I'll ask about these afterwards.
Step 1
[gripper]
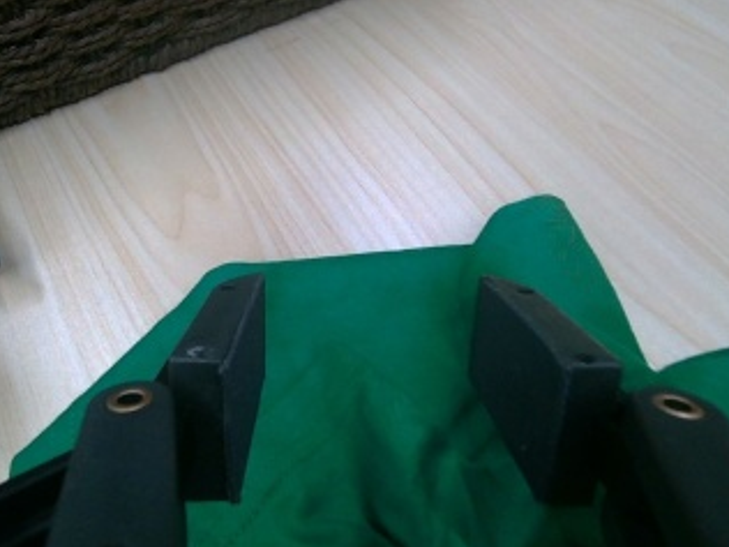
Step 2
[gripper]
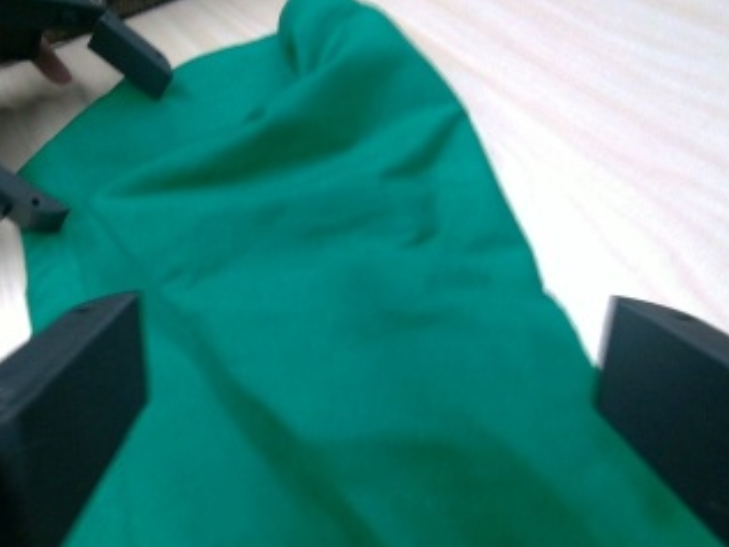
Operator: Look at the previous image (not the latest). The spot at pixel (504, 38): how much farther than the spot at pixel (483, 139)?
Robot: The spot at pixel (504, 38) is farther by 3.4 cm.
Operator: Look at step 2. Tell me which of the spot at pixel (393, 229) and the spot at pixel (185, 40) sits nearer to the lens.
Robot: That would be the spot at pixel (393, 229).
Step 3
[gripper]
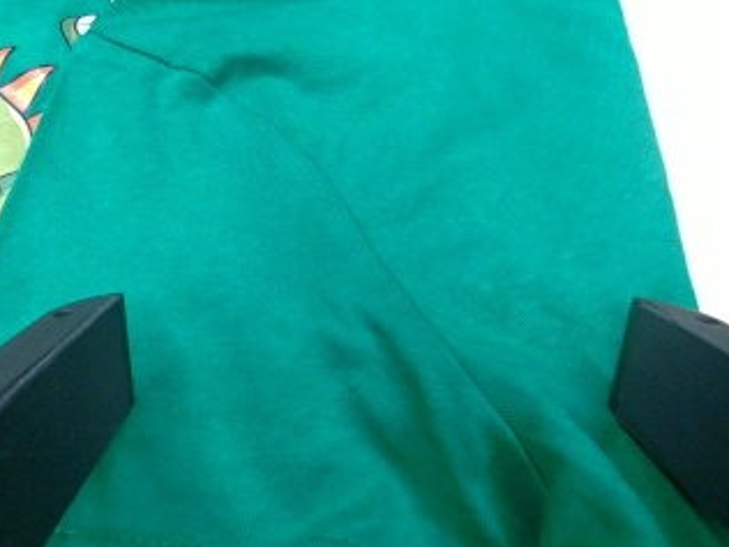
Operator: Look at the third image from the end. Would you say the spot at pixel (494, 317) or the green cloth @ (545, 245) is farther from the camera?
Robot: the green cloth @ (545, 245)
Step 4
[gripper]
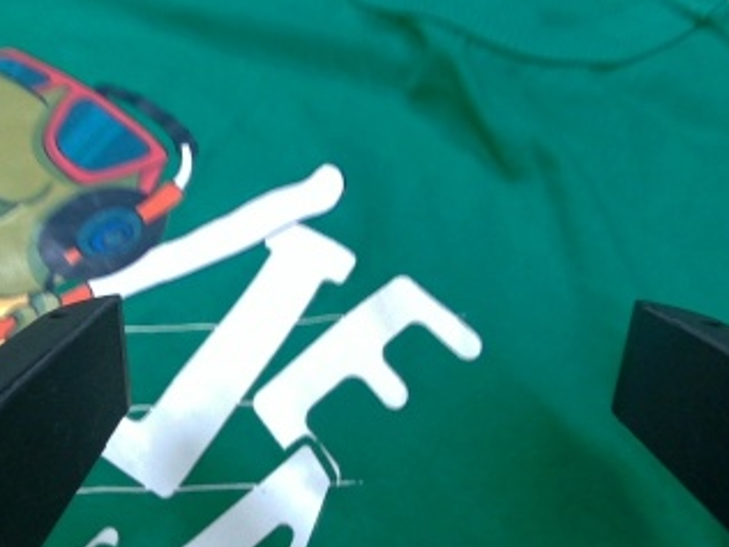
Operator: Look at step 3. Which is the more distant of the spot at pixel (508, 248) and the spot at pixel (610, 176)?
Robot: Probably the spot at pixel (610, 176).
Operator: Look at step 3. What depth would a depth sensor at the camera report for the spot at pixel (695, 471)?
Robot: Depth: 7.3 cm.
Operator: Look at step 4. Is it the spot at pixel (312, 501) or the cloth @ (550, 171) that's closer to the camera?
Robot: Should be the spot at pixel (312, 501).
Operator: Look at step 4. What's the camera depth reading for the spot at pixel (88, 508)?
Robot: Depth: 9.4 cm.
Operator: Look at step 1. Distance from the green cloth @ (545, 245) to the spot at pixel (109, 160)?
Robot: Roughly 17.4 cm in a straight line.
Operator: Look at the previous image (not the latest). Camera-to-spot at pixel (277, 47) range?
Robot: 13.1 cm or so.
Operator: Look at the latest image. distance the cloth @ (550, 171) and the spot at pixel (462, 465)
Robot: I'd say 8.1 cm.
